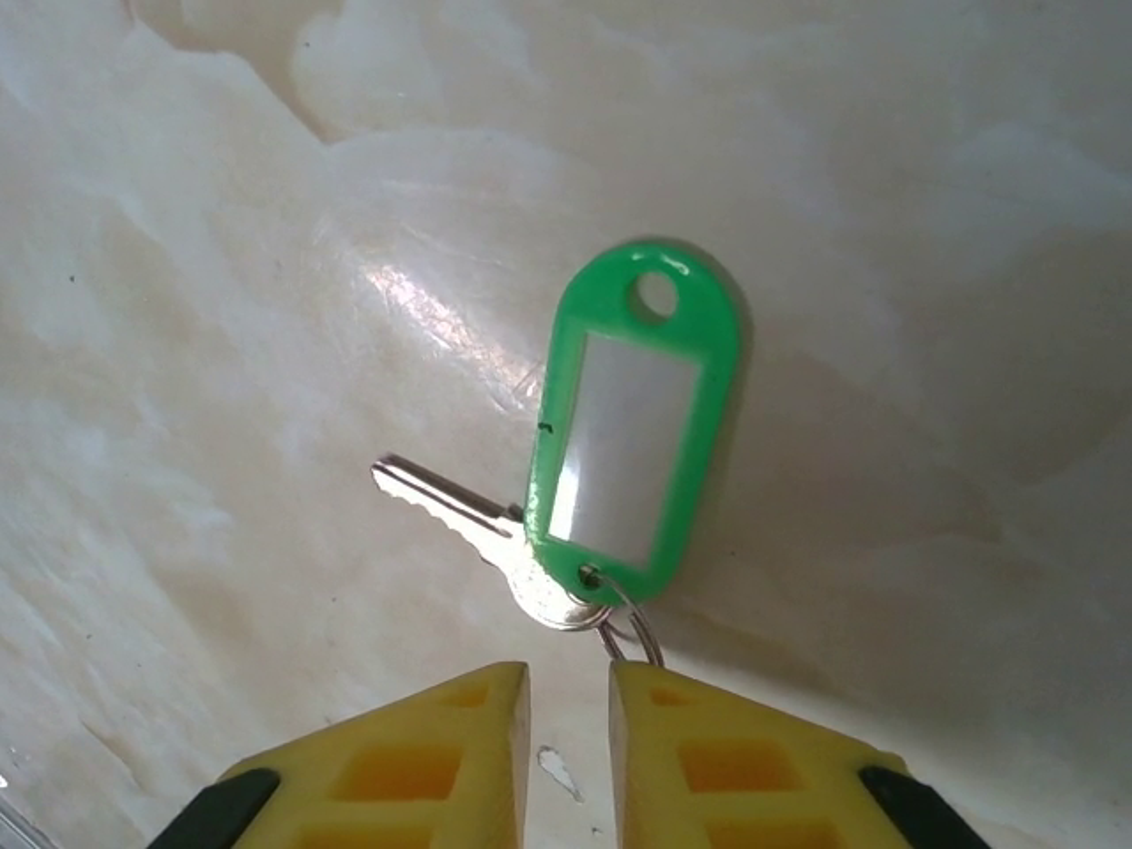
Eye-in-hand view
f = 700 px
### In a swap of the key seen at x=451, y=504 and the green tag seen at x=628, y=425, is the green tag seen at x=628, y=425's trip across the image toward the right or left?
left

### Sorting the key seen at x=451, y=504 and the green tag seen at x=628, y=425 by pixel x in ascending order, which comes first, the key seen at x=451, y=504 or the green tag seen at x=628, y=425?
the key

